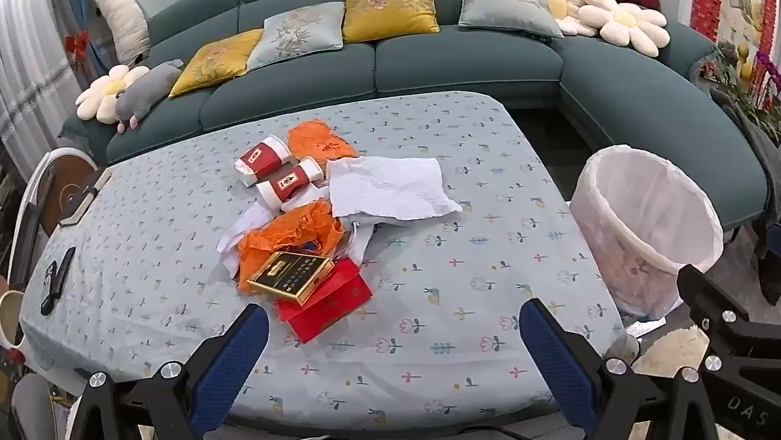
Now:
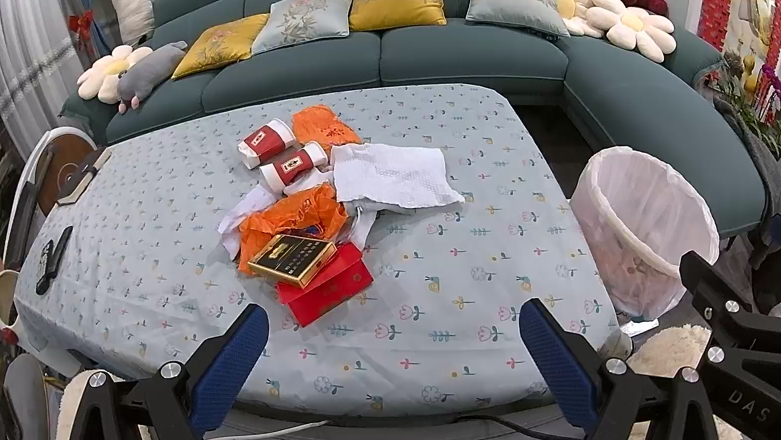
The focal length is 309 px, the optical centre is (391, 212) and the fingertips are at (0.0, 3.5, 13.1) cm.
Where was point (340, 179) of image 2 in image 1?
[336, 194]
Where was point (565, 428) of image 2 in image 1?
[568, 433]
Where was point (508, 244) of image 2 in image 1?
[508, 252]
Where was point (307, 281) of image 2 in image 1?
[306, 298]
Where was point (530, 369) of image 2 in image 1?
[534, 377]
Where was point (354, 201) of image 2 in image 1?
[350, 215]
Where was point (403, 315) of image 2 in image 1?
[403, 328]
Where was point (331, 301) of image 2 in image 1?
[331, 317]
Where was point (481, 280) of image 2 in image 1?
[482, 290]
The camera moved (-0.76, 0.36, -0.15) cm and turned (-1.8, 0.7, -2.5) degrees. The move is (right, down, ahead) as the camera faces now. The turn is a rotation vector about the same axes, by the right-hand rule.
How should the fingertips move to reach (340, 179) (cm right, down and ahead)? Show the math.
Same point in image 1: (336, 194)
Lens distortion: small
Corrected for the turn = (336, 194) rotated by (1.8, -0.7, 2.5) degrees = (333, 182)
Shift in x = 333 - 340 = -7 px, too small to triangulate
Depth by eye ≈ 35.9 cm
Right of the camera = (x - centre x) × depth / focal length = (340 - 391) × 35.9 / 309 = -5.9 cm
Down from the camera = (y - centre y) × depth / focal length = (179 - 212) × 35.9 / 309 = -3.8 cm
From the fingertips = (right, down, depth) - fingertips = (-5.9, -3.8, 35.9) - (0.0, 3.5, 13.1) = (-5.9, -7.3, 22.8) cm
Between the fingers? no
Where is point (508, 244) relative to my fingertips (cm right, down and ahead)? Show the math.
Same point in image 1: (508, 252)
Lens distortion: small
Corrected for the turn = (508, 252) rotated by (1.8, -0.7, 2.5) degrees = (502, 247)
Shift in x = 502 - 508 = -6 px, too small to triangulate
Depth by eye ≈ 33.5 cm
Right of the camera ≈ 13.4 cm
Down from the camera ≈ 3.6 cm
From the fingertips = (right, down, depth) - fingertips = (13.4, 3.6, 33.5) - (0.0, 3.5, 13.1) = (13.4, 0.1, 20.4) cm
Between the fingers? no
